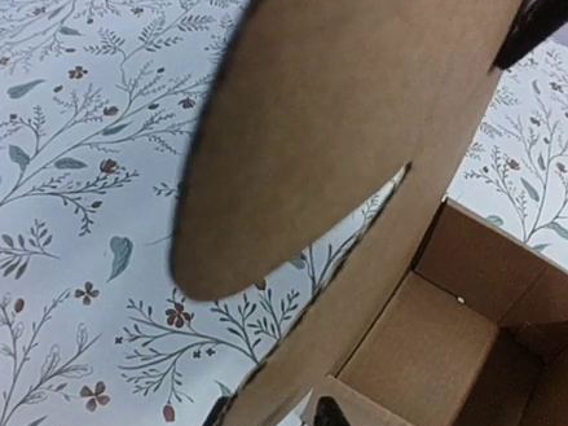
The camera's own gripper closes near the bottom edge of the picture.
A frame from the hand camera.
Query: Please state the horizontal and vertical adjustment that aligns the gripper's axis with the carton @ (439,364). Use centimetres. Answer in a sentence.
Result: You'd move 8.3 cm to the right and 8.0 cm down.
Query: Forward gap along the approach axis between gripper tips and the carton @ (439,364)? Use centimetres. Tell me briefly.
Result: Close to 8.6 cm.
